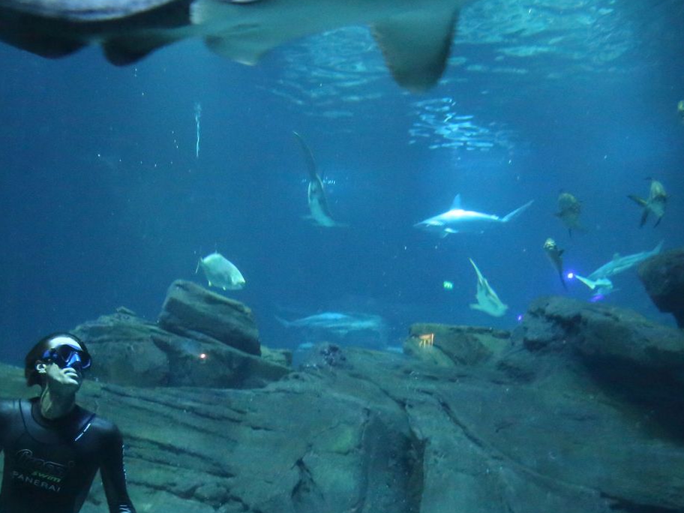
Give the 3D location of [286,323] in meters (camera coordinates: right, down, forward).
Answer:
(-3.10, 3.51, 32.16)

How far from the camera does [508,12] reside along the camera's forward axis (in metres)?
19.6

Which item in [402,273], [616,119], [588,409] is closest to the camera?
[588,409]

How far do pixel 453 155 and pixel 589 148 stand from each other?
7334mm

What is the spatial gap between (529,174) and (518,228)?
3024 centimetres

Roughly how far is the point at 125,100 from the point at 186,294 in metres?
17.9

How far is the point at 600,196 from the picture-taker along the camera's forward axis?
54.5 m

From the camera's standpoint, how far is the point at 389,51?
357 centimetres

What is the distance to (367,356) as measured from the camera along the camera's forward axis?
29.4 feet

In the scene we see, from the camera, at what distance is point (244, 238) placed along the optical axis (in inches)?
1864

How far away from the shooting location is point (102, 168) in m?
28.0

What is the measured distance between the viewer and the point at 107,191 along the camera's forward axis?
29045 millimetres

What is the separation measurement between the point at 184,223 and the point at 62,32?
34244mm

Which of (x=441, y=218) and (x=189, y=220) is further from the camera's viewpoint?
(x=189, y=220)

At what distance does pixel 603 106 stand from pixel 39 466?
3052 cm

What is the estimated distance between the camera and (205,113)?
89.6 ft

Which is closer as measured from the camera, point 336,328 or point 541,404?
point 541,404

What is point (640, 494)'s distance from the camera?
664 centimetres

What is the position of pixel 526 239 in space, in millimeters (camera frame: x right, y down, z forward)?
(21956, -2204, 81570)

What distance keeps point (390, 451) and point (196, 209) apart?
31.5 meters

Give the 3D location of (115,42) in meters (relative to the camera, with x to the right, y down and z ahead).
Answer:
(-0.92, -0.87, 2.33)

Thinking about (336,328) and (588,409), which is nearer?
(588,409)

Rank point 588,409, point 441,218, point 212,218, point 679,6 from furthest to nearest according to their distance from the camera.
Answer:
point 212,218, point 441,218, point 679,6, point 588,409
